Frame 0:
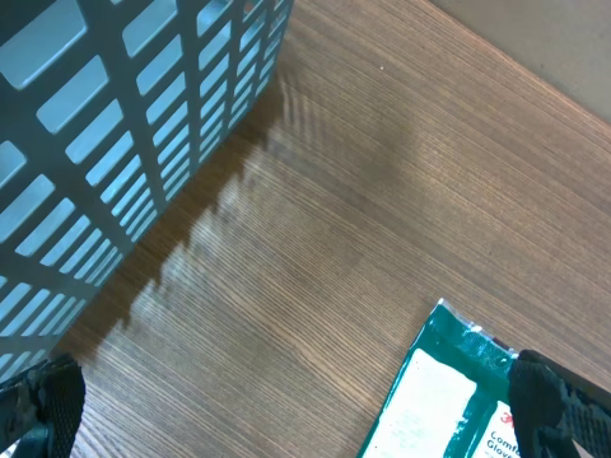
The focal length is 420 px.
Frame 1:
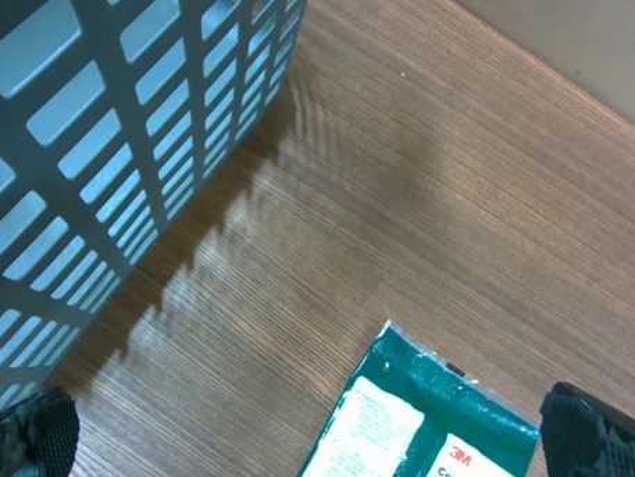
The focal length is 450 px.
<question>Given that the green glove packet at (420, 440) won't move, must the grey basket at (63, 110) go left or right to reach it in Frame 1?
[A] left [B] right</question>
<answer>B</answer>
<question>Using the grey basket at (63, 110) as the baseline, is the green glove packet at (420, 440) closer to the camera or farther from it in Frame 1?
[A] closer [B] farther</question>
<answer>B</answer>
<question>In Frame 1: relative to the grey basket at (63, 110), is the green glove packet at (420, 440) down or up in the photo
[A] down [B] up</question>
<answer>A</answer>
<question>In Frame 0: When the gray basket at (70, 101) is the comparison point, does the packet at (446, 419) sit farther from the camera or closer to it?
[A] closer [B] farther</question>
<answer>B</answer>
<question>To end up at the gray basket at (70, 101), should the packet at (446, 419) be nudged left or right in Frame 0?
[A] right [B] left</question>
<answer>B</answer>
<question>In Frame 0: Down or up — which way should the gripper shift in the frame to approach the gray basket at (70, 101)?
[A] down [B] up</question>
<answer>B</answer>
